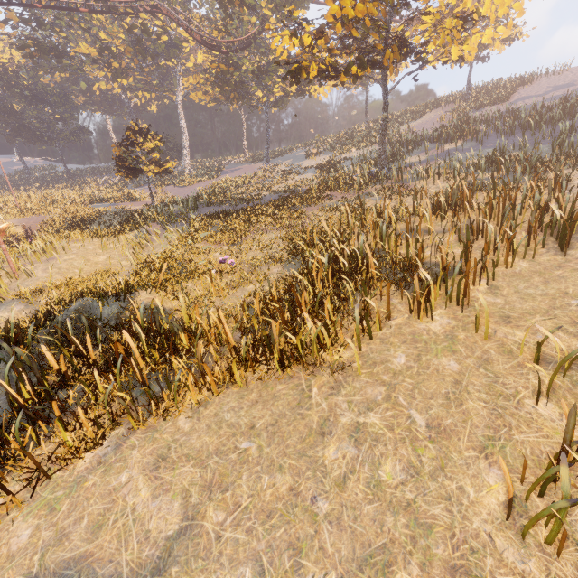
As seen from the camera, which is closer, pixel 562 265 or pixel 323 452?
pixel 323 452

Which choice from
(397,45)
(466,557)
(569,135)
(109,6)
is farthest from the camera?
(109,6)

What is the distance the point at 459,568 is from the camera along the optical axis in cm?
306

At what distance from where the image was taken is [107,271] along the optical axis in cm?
1567

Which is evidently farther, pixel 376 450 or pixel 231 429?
pixel 231 429

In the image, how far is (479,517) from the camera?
11.1 feet

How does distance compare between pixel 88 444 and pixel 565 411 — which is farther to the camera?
pixel 88 444

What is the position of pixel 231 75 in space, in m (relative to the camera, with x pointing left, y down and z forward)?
(6.70, -24.94, 33.75)

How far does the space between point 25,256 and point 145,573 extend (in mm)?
21679

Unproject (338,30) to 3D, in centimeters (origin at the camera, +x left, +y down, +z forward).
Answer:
(-205, -1079, 1205)

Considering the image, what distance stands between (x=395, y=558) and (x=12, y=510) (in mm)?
5442

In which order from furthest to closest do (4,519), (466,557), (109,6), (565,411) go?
(109,6) → (4,519) → (565,411) → (466,557)

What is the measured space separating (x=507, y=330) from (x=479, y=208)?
22.7 ft

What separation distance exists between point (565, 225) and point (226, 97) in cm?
4878

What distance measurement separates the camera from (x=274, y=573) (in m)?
3.33

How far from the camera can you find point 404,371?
5.46 meters

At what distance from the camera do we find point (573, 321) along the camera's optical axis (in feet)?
18.4

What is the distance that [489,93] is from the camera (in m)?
34.9

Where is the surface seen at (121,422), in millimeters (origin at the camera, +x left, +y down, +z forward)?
(3263, 2595, 5629)

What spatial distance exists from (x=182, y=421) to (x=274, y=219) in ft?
39.8

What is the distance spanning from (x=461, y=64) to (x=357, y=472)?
21.9 metres

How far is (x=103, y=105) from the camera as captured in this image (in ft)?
199

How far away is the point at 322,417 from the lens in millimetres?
4984
